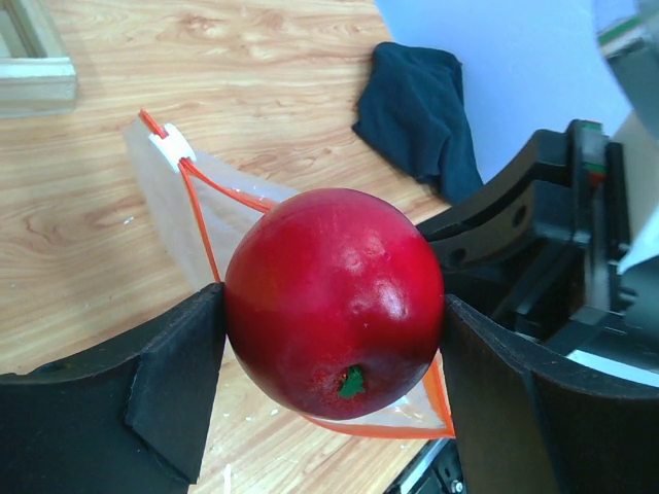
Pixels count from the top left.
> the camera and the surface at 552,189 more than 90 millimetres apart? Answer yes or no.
Yes
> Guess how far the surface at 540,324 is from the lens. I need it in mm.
Approx. 150 millimetres
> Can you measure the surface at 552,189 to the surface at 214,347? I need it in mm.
Approx. 117 millimetres
